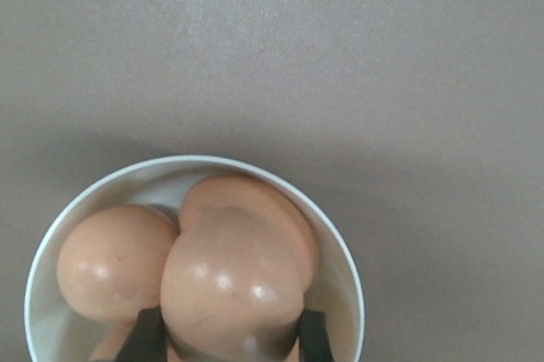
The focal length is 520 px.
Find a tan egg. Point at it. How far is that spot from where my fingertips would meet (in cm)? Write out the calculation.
Where the fingertips would meet: pixel (234, 342), depth ≈ 16.4 cm
Tan egg: pixel (113, 253), depth ≈ 17.4 cm
Ahead = object depth - fingertip depth = 17.4 - 16.4 = 1.0 cm
Right of the fingertips ≈ -4.2 cm
Down from the fingertips ≈ -2.6 cm
Straight-line distance = √(ahead² + right² + down²) = √(1.0² + (-4.2)² + (-2.6)²) = 5.0 cm
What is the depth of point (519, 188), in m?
0.220
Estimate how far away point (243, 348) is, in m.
0.140
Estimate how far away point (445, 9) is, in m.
0.210
